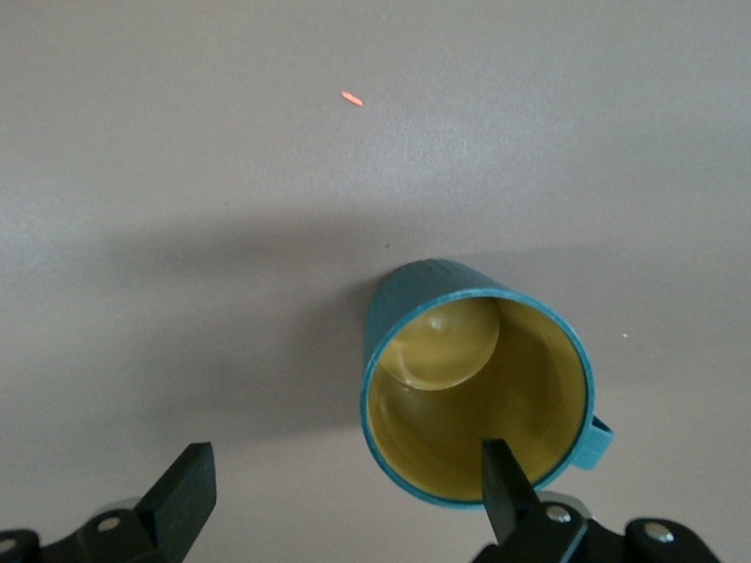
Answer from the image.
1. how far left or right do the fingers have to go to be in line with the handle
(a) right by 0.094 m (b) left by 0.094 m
a
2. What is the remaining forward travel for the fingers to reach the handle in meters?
0.005 m.
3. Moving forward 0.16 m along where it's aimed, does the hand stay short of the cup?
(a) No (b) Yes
a
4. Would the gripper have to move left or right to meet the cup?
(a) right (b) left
a
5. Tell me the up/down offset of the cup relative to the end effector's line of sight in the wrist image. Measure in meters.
Up by 0.006 m.
